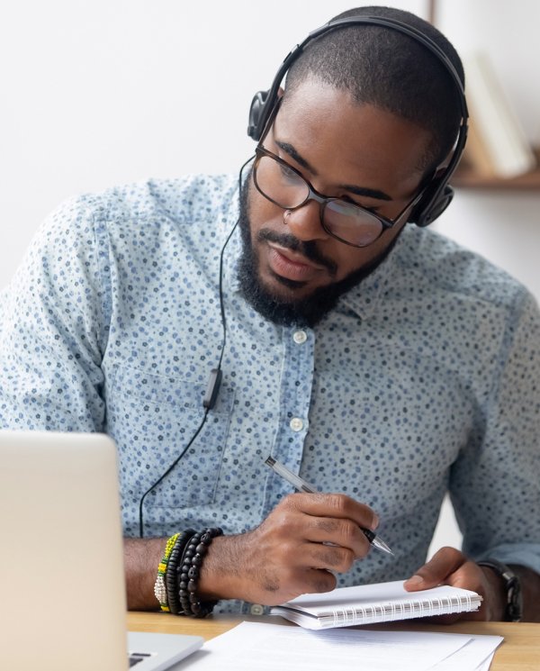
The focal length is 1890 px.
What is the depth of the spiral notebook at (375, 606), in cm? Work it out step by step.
Edges: (270, 614), (470, 590)
True size ≈ 14.2 cm
Size in the image = √((470 − 270)² + (614 − 590)²) = 201 px
Distance = focal length × true size ÷ size in the image = 1890 × 14.2 ÷ 201 = 133.5 cm
